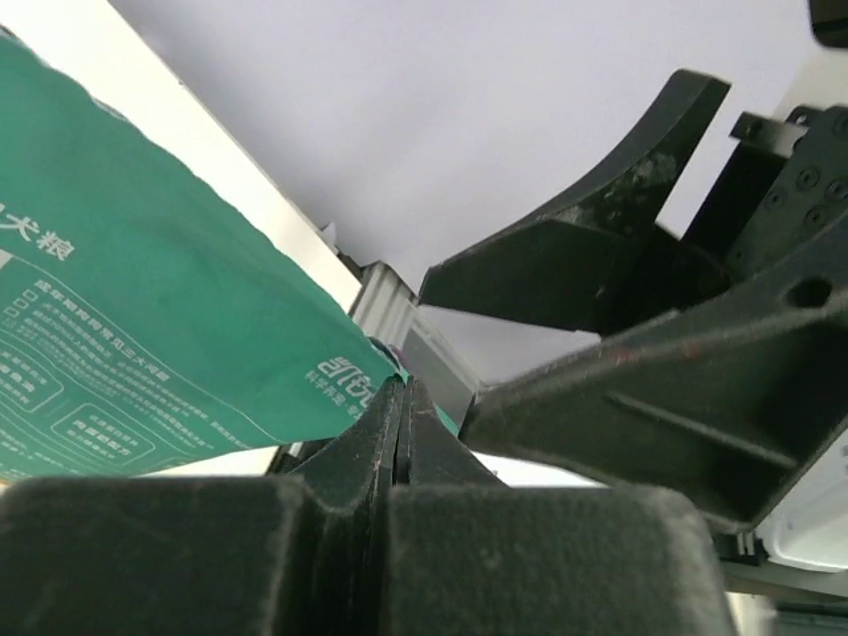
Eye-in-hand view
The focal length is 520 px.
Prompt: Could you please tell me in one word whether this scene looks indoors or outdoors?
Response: Indoors

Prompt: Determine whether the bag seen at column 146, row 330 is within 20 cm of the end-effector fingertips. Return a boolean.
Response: True

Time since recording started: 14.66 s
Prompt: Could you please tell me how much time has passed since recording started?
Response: 14.66 seconds have passed since recording started.

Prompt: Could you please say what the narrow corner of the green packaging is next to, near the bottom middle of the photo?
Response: The tips of black gripper fingers

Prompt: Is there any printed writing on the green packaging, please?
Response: Yes, there is.

